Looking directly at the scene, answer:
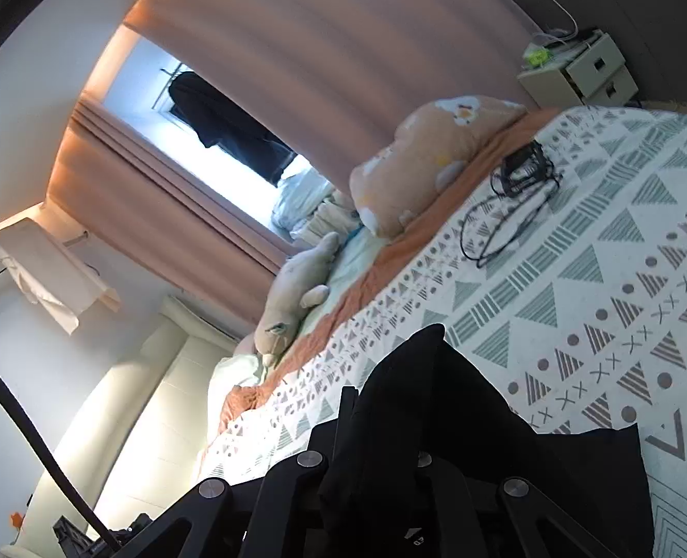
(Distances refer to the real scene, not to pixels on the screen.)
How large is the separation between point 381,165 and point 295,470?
108.5cm

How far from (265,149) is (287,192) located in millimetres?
301

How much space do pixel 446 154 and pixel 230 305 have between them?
4.600 feet

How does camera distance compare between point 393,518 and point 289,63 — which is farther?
point 289,63

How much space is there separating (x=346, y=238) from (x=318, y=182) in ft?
1.42

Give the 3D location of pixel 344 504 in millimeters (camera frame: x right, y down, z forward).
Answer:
(-1, 48, 60)

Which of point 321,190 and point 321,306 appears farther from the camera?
point 321,190

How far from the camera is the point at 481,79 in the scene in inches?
48.90

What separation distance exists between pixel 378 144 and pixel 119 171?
1431 mm

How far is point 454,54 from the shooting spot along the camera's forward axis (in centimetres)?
121.9

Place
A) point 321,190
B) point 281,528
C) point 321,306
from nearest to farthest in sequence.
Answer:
point 281,528 → point 321,306 → point 321,190

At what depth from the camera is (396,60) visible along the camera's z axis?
1.26 meters

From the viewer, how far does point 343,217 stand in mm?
1666

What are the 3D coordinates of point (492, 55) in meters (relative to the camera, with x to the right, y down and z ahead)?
(0.667, -1.098, 1.196)

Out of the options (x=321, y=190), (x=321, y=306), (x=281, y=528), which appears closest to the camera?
(x=281, y=528)

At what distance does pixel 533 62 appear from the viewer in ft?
3.63

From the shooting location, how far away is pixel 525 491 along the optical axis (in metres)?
0.06

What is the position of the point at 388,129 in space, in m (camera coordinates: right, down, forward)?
(0.190, -0.678, 1.374)

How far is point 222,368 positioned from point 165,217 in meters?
0.88

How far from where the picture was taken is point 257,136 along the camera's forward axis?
5.812ft

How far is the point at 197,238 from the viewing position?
1656 mm

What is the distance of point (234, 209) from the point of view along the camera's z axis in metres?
1.57
